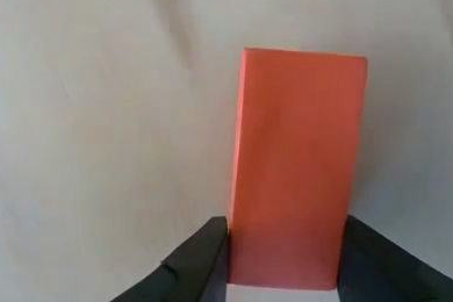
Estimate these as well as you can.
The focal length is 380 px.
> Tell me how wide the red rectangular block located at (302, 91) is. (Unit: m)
About 0.028 meters.
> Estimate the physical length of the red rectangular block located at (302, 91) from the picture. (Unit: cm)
About 5.7 centimeters.
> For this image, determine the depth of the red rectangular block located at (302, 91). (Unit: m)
About 0.086 meters.
